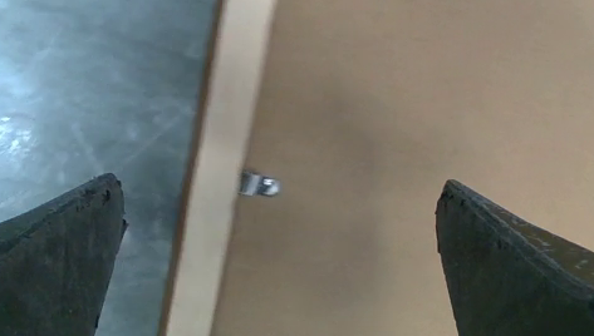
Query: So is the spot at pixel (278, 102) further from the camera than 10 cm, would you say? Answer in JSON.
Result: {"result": true}
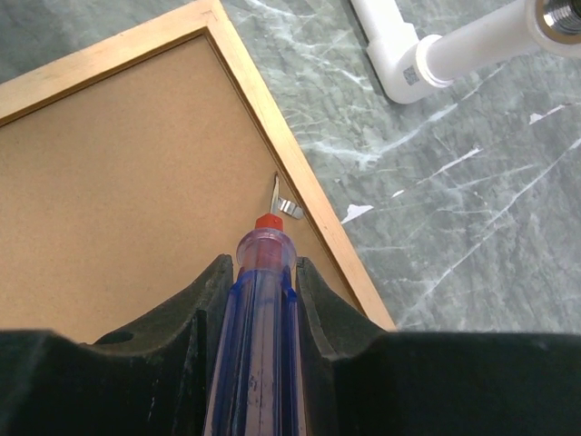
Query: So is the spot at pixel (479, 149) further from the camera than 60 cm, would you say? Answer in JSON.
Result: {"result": false}
